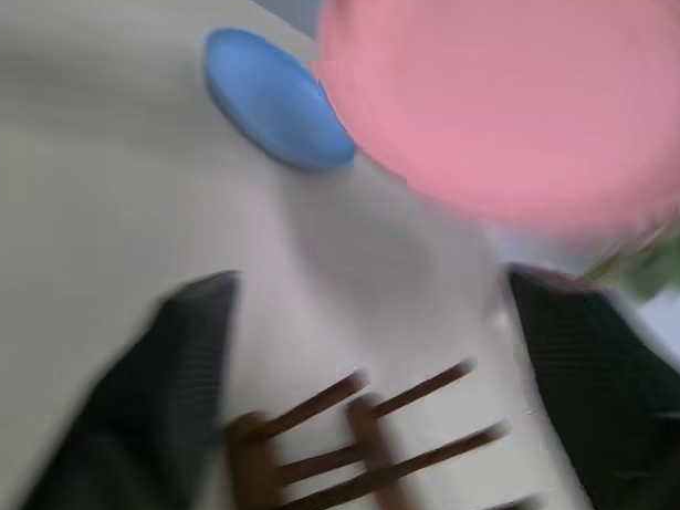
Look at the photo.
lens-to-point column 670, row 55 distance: 23.2 centimetres
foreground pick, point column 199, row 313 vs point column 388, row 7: point column 199, row 313
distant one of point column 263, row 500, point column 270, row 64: point column 270, row 64
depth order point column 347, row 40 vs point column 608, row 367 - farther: point column 347, row 40
